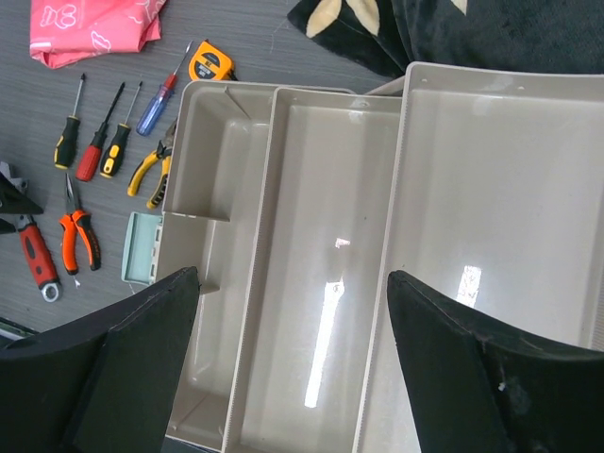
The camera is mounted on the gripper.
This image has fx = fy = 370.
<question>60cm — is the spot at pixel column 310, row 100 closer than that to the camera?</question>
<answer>Yes</answer>
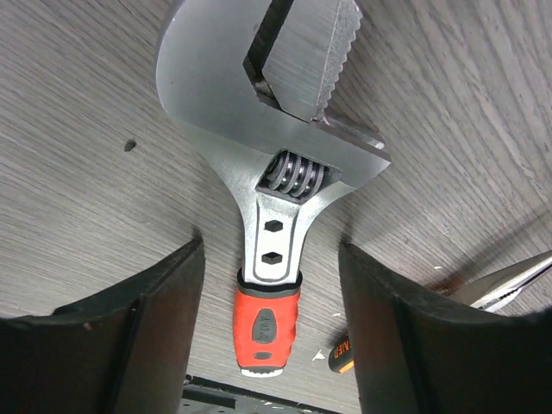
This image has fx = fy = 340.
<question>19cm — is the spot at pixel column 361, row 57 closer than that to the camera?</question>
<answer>Yes</answer>
